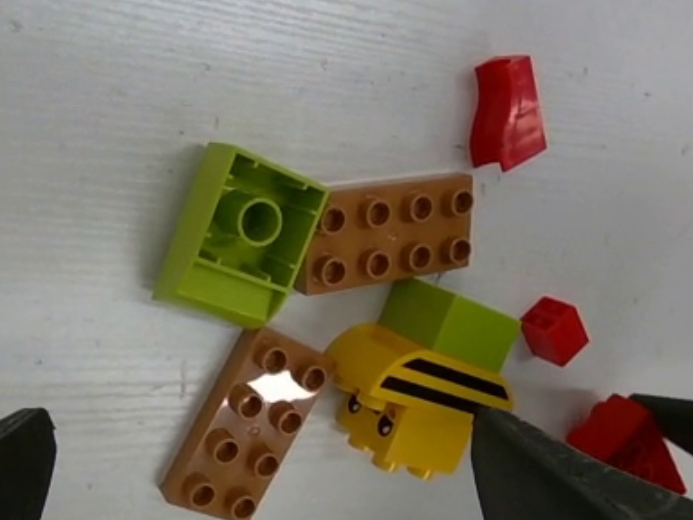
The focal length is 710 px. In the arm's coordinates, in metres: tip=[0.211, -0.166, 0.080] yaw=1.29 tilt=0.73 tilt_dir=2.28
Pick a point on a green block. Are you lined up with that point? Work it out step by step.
Green block: pixel (249, 219)
Spot straight below the gripper: (160, 338)
Gap right in the image ~ 0.024 m
Gap up in the image ~ 0.035 m
Image right, in the arm's axes = (cos(yaw), sin(yaw)) = (cos(1.29), sin(1.29)) = (0.277, 0.961)
Image up, in the arm's axes = (-sin(yaw), cos(yaw)) = (-0.961, 0.277)
Move = gap right * image right + gap up * image up = 0.024 * (0.277, 0.961) + 0.035 * (-0.961, 0.277) = (-0.027, 0.033) m
Target = tip + move = (0.211, -0.166) + (-0.027, 0.033) = (0.184, -0.133) m
Length of the move = sqrt((-0.027)**2 + 0.033**2) = 0.043 m
Lined up (within 0.02 m)? 0.043 >= 0.02, so no
